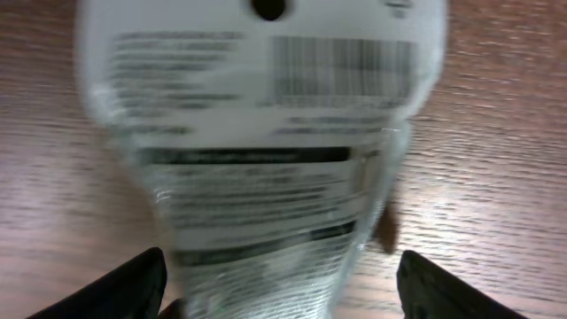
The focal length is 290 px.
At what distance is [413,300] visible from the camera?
84 mm

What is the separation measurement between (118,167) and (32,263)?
6.5 centimetres

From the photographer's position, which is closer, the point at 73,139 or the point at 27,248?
the point at 73,139

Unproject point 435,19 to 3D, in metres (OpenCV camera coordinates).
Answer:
(0.039, -0.035, 0.072)

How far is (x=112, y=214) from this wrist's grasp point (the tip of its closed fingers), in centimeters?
6.3

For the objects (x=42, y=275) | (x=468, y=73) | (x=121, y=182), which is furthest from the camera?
(x=42, y=275)

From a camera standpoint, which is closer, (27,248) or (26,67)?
(26,67)

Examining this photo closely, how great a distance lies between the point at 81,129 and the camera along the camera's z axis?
0.09m

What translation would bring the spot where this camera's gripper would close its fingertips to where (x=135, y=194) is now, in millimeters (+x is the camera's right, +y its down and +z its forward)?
(-50, -22, 5)

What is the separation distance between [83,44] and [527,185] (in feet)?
0.46

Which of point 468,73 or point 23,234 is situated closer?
point 468,73

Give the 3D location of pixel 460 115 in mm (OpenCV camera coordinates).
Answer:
(51, -12, 82)

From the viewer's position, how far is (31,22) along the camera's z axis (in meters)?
0.08

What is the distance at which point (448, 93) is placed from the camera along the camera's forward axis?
0.261 ft

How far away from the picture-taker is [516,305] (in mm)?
109

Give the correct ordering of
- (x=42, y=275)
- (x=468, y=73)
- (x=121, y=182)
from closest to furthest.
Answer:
1. (x=468, y=73)
2. (x=121, y=182)
3. (x=42, y=275)

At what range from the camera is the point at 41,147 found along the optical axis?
3.72 inches

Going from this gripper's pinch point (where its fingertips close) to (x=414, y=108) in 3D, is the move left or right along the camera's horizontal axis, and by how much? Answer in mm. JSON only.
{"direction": "right", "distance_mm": 38}

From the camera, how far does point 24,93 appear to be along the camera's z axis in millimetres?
87

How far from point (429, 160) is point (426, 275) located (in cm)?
3.3

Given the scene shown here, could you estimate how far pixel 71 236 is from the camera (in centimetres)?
10.9

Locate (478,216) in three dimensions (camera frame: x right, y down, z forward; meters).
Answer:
(0.066, 0.019, 0.094)

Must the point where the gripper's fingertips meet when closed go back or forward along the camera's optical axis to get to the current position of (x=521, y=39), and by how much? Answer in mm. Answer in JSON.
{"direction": "back", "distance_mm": 22}

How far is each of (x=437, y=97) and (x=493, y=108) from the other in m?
0.02

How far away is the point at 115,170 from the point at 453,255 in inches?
4.75

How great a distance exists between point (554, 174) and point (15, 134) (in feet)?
0.56

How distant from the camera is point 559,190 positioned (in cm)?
8.9
